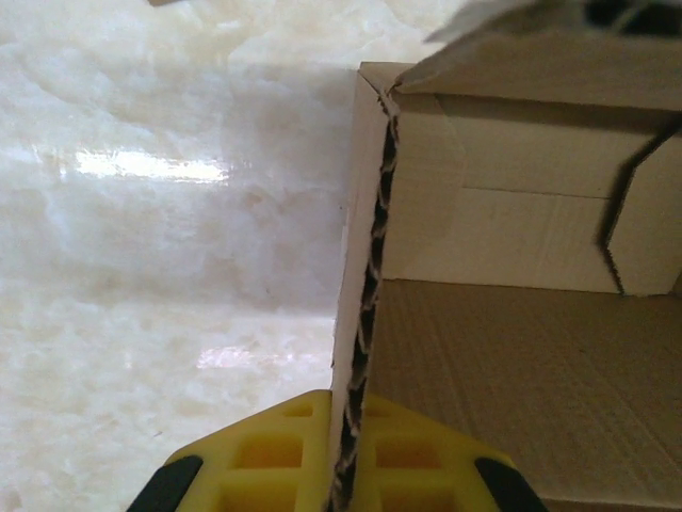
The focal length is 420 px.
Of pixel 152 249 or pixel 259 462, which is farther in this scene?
pixel 152 249

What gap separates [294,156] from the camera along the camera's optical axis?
287mm

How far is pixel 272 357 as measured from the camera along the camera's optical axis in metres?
0.32

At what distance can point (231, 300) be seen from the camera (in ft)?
0.99

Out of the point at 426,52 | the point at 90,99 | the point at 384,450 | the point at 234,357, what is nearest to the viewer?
the point at 384,450

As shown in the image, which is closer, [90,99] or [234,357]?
[90,99]

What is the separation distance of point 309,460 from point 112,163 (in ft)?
0.85

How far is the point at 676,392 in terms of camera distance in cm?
19.6

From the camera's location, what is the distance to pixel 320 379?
13.10 inches

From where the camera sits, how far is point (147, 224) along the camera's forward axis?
0.912ft

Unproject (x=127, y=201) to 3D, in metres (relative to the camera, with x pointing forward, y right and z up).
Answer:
(0.272, -0.135, 0.038)

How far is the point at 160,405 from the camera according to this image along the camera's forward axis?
0.31 m

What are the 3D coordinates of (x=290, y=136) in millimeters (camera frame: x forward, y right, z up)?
(283, -29, 83)

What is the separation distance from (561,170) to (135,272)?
278mm

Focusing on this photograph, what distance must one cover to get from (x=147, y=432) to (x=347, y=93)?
11.34 inches

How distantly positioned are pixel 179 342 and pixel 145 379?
1.47 inches

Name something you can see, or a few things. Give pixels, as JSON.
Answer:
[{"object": "bare box floor", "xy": [512, 385]}]

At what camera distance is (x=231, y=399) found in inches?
12.68
